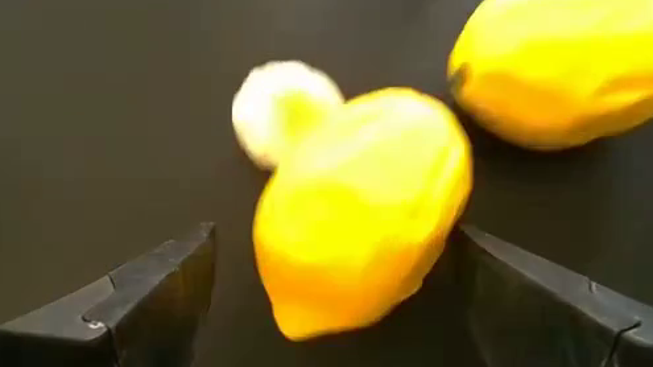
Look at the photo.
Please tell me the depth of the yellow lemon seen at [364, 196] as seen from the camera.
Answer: The distance from the camera to the yellow lemon seen at [364, 196] is 9.4cm.
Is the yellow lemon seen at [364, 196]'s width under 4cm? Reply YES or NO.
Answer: NO
